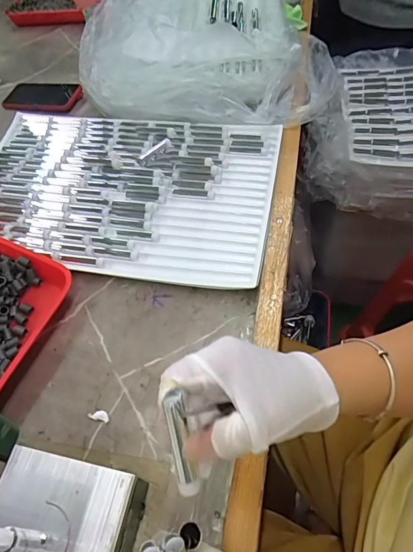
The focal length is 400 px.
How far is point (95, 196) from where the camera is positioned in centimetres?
59.0

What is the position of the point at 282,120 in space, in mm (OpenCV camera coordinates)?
(126, -257, 641)

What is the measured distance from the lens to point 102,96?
714mm

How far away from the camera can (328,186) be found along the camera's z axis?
0.795 metres

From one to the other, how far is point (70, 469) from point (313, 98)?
24.76 inches

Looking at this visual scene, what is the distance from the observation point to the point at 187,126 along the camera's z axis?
66.3 cm

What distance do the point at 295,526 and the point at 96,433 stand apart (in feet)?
0.908

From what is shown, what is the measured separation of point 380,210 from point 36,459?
747 mm

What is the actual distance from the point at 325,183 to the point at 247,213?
32.1 centimetres

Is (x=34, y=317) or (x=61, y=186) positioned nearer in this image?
(x=34, y=317)

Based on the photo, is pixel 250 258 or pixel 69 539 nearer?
pixel 69 539

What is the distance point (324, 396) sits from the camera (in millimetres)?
272

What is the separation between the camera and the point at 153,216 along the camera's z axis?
556mm

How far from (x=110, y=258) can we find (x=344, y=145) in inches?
18.79

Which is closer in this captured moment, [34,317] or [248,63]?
[34,317]

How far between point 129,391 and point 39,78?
75.4 cm

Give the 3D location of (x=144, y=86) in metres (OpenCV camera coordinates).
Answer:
(-0.109, -0.335, 0.678)

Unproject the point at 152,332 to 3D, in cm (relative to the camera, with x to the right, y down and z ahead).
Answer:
(-6.5, 6.7, 47.6)

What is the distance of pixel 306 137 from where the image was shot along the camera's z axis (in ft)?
3.157

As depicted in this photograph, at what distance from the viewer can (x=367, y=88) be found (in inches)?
32.88

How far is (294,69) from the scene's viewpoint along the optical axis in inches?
26.67

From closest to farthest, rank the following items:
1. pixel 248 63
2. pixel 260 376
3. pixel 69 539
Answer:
1. pixel 260 376
2. pixel 69 539
3. pixel 248 63

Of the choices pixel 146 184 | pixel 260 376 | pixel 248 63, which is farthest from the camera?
pixel 248 63
